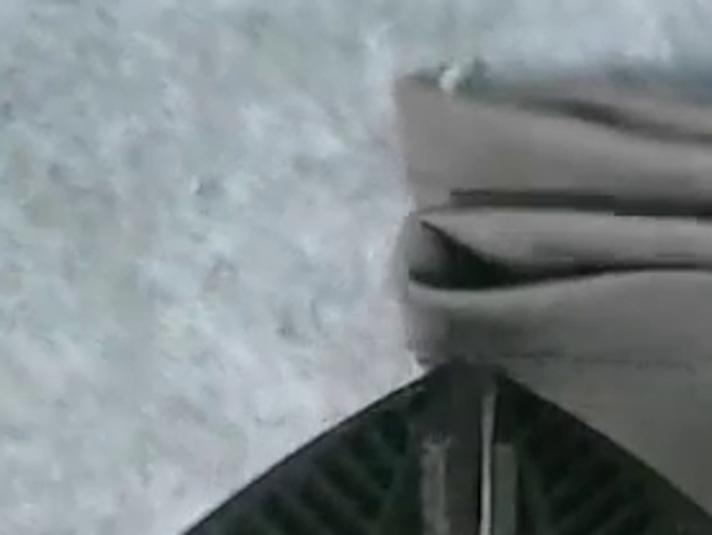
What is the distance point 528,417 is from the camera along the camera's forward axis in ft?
0.408

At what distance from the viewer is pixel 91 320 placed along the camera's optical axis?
16.6 cm

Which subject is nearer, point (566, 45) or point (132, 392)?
point (566, 45)

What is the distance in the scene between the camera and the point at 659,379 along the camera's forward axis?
5.41 inches

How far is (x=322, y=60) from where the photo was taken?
13.2cm

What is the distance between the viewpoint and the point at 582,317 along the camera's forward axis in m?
0.134

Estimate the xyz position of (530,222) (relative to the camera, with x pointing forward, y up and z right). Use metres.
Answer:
(0.128, 0.005, 0.019)

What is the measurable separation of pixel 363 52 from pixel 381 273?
1.21 inches

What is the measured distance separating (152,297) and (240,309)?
0.039 ft

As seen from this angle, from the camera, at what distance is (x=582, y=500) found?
109mm

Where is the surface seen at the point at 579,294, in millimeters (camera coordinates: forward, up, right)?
(132, -3, 26)

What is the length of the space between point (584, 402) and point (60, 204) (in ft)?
0.231

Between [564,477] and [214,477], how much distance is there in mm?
79

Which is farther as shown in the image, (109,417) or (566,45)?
(109,417)

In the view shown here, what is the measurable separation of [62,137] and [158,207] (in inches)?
0.54

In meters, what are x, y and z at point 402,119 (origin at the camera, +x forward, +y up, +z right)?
(0.133, 0.017, 0.005)

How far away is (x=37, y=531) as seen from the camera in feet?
0.647

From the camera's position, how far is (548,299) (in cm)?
13.4

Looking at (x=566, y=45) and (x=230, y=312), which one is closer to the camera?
(x=566, y=45)

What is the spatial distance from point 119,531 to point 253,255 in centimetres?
6.4

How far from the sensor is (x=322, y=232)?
0.482ft
